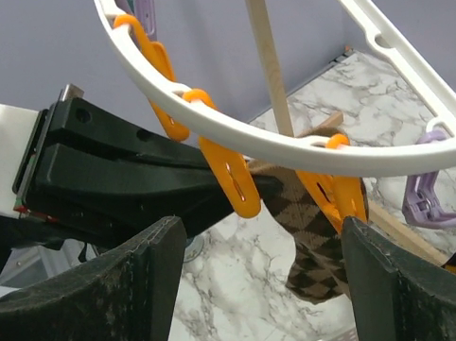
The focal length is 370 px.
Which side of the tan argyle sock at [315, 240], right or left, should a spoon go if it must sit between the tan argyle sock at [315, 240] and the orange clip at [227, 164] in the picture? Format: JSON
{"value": "left"}
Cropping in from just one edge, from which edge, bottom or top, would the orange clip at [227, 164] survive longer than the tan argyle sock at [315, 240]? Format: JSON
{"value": "bottom"}
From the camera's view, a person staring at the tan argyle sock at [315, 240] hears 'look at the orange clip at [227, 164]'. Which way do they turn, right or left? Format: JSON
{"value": "left"}
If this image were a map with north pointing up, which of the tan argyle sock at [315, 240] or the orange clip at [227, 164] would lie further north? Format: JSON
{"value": "the orange clip"}
